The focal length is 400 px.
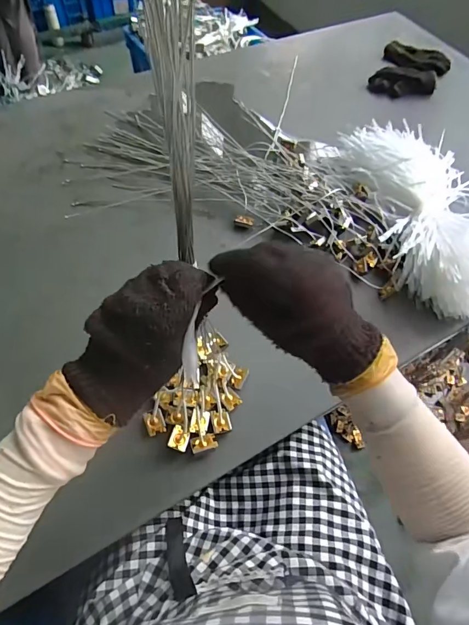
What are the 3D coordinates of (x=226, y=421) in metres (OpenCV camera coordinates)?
(-0.012, 0.163, 0.601)

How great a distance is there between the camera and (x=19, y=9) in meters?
2.005

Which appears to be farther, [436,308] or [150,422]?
[436,308]

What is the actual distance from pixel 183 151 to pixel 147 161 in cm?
8.4

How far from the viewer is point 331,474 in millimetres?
646

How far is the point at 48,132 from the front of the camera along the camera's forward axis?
3.185 feet

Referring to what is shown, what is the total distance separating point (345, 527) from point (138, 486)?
301mm

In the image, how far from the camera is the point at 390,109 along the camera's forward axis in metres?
1.157

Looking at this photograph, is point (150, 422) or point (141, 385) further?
point (150, 422)

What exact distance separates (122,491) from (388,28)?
1.686 meters

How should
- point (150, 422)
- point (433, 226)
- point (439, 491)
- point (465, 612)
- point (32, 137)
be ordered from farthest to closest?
1. point (32, 137)
2. point (433, 226)
3. point (150, 422)
4. point (439, 491)
5. point (465, 612)

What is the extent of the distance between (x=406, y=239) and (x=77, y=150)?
75.0cm

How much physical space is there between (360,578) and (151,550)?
282mm

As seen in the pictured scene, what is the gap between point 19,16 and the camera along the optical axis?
2.026 meters

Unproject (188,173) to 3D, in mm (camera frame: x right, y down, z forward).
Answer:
(-99, -302, 873)

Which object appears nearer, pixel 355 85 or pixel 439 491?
pixel 439 491

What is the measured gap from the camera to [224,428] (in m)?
0.595

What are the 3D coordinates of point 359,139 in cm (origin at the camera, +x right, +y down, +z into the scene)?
(27.5, -38.0, 88.3)

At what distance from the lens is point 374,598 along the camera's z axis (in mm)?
531

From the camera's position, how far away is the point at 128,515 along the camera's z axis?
1.813 ft

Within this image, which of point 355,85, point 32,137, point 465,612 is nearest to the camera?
point 465,612

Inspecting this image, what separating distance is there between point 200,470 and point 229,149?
68.5 centimetres

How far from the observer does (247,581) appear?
42.9cm
